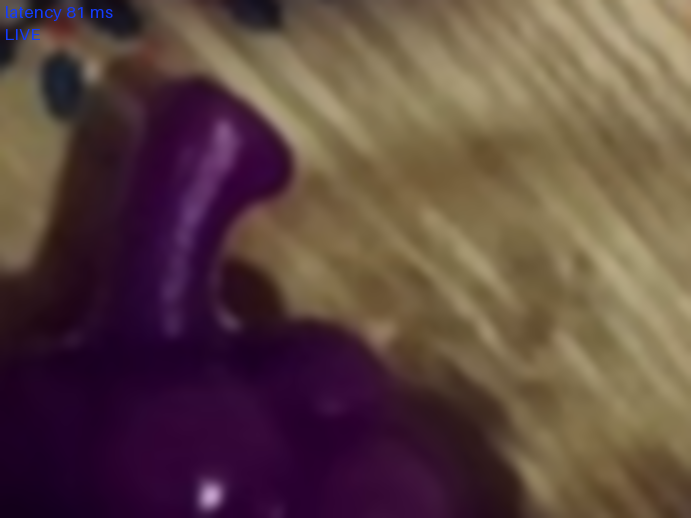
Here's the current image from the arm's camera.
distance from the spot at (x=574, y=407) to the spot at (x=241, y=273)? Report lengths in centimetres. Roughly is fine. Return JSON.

{"estimate_cm": 5}

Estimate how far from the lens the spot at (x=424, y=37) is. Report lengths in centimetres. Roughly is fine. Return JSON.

{"estimate_cm": 15}

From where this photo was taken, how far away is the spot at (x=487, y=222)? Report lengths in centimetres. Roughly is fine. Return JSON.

{"estimate_cm": 16}

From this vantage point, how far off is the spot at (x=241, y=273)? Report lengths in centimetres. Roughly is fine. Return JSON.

{"estimate_cm": 15}

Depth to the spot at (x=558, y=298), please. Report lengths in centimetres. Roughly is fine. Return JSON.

{"estimate_cm": 16}

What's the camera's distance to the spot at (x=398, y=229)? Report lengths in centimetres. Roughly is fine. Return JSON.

{"estimate_cm": 16}

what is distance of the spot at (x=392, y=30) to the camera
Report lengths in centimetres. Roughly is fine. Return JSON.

{"estimate_cm": 15}

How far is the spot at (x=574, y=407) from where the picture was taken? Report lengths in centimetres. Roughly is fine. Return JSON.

{"estimate_cm": 17}

